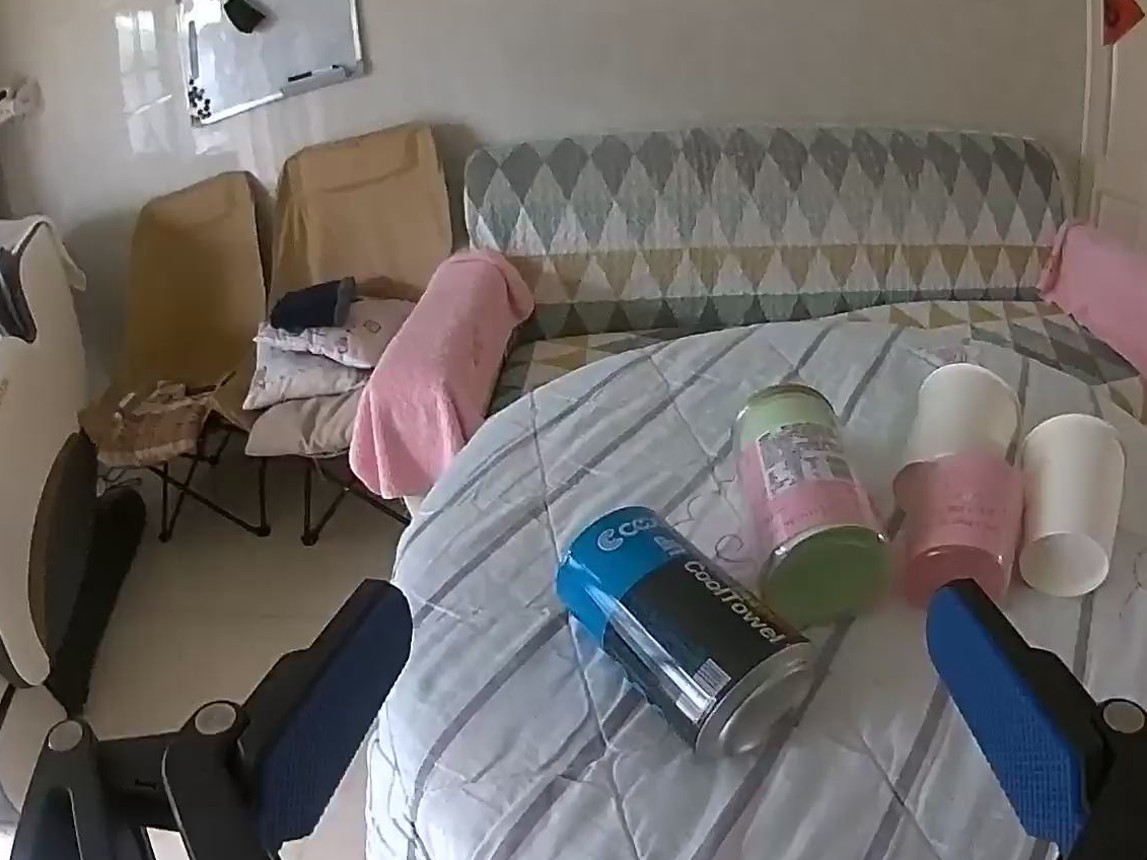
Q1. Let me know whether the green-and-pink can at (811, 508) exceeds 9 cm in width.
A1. No.

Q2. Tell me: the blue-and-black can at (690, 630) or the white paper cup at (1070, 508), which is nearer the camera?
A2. The blue-and-black can.

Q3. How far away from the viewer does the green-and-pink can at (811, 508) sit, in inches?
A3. Around 10.8 in.

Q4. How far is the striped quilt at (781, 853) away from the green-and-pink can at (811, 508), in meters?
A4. Around 0.152 m.

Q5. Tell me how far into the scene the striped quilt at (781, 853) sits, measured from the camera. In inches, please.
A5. Around 7.5 in.

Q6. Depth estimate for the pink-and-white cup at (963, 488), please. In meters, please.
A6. Around 0.289 m.

